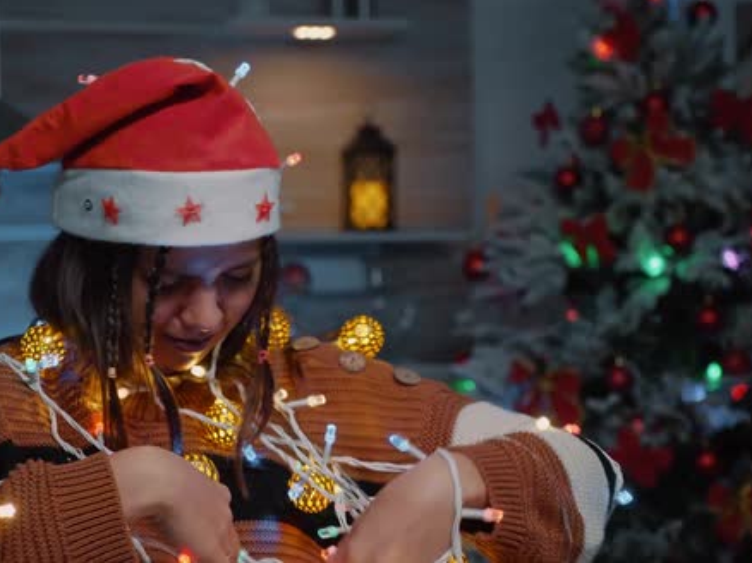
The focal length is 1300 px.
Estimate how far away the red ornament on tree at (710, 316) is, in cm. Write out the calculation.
Endpoints: (708, 303), (708, 330)
Real span ≈ 6.5 cm
Span in pixels = 330 - 303 = 27 px
Distance = focal length · real span / span in pixels = 1300 · 6.5 / 27 = 313.0 cm
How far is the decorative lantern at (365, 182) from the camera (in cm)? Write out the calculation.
Endpoints: (368, 120), (368, 230)
Real span ≈ 29.7 cm
Span in pixels = 230 - 120 = 110 px
Distance = focal length · real span / span in pixels = 1300 · 29.7 / 110 = 351.0 cm
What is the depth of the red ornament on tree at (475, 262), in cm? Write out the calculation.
Endpoints: (475, 247), (475, 281)
Real span ≈ 8.6 cm
Span in pixels = 281 - 247 = 34 px
Distance = focal length · real span / span in pixels = 1300 · 8.6 / 34 = 328.8 cm
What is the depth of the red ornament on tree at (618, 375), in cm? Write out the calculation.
Endpoints: (619, 357), (619, 390)
Real span ≈ 7.7 cm
Span in pixels = 390 - 357 = 33 px
Distance = focal length · real span / span in pixels = 1300 · 7.7 / 33 = 303.3 cm
